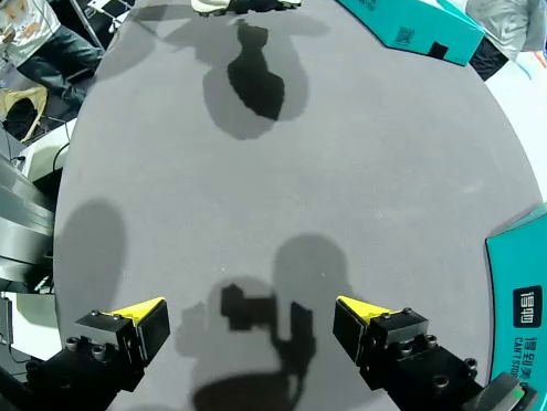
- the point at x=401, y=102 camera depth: 307 millimeters
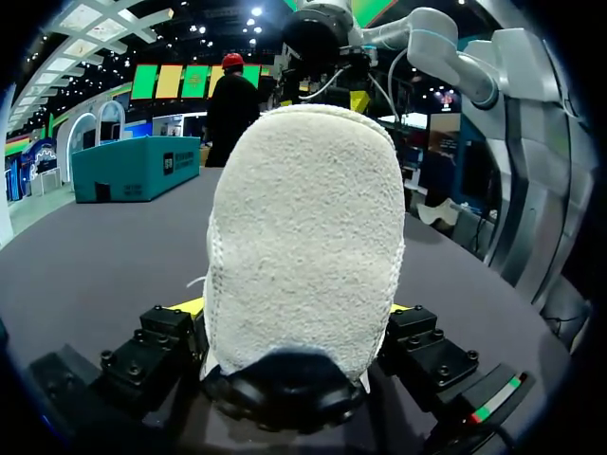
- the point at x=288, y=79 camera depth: 246 millimeters
